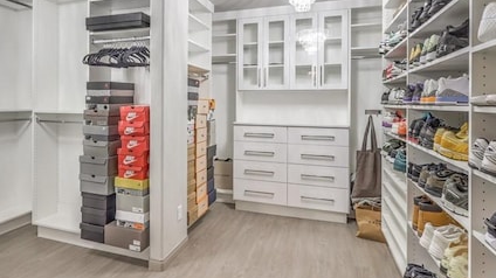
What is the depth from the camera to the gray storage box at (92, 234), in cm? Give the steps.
Edge pixels: (80, 231), (104, 235)
Real size parallel to the image plane ≈ 19.8 cm
Size in the image = √((104 − 80)² + (235 − 231)²) = 24 px
Focal length ≈ 320 px
Depth = focal length × real size ÷ size in the image = 320 × 19.8 ÷ 24 = 264.0 cm
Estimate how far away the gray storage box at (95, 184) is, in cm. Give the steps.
Edge pixels: (79, 183), (114, 186)
Real size parallel to the image plane ≈ 27.7 cm
Size in the image = √((114 − 79)² + (186 − 183)²) = 35 px
Depth = focal length × real size ÷ size in the image = 320 × 27.7 ÷ 35 = 253.3 cm
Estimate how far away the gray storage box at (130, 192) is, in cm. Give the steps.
Edge pixels: (115, 192), (149, 192)
Real size parallel to the image plane ≈ 26.3 cm
Size in the image = 149 − 115 = 34 px
Depth = focal length × real size ÷ size in the image = 320 × 26.3 ÷ 34 = 247.5 cm
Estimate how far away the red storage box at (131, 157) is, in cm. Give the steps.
Edge pixels: (117, 156), (148, 159)
Real size parallel to the image plane ≈ 24.1 cm
Size in the image = √((148 − 117)² + (159 − 156)²) = 31 px
Depth = focal length × real size ÷ size in the image = 320 × 24.1 ÷ 31 = 248.8 cm
